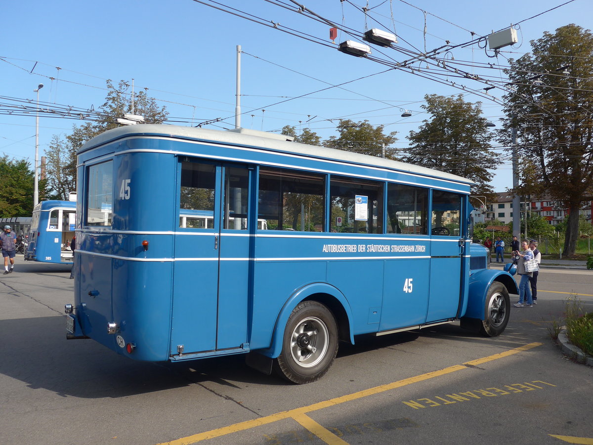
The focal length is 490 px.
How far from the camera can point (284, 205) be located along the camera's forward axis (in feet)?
18.1

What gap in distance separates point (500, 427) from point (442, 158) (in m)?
32.4

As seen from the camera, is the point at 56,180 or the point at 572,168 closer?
the point at 572,168

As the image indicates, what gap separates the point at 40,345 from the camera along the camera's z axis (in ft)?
23.8

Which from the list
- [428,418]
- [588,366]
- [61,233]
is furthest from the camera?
[61,233]

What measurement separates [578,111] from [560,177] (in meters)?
4.46

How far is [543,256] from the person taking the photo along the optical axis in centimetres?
3634

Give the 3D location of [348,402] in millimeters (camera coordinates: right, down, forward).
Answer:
(531, 1833, 4945)

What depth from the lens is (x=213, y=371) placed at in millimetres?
5984

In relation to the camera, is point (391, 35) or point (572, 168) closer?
point (391, 35)

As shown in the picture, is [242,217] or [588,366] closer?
[242,217]

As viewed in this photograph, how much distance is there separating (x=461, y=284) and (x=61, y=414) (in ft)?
19.5

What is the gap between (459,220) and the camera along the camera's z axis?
797 cm

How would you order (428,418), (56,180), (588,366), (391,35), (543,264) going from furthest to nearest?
(56,180), (543,264), (391,35), (588,366), (428,418)

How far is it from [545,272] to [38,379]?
23.6 meters

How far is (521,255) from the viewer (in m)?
13.0

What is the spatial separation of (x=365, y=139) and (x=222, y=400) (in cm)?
2955

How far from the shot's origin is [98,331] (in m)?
5.20

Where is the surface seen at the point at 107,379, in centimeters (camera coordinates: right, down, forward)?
(-217, 181, 559)

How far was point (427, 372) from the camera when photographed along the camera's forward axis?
6.10 metres

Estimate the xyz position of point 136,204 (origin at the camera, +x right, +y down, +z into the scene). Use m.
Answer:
(-1.53, -0.17, 4.63)

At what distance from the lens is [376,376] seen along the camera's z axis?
5887mm

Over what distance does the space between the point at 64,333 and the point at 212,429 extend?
495 cm
